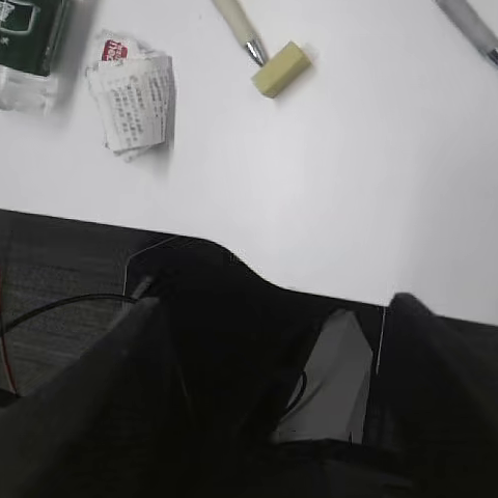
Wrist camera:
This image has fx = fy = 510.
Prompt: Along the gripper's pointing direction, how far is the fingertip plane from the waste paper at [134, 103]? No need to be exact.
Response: About 20 cm.

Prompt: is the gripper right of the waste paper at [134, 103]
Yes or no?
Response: Yes.

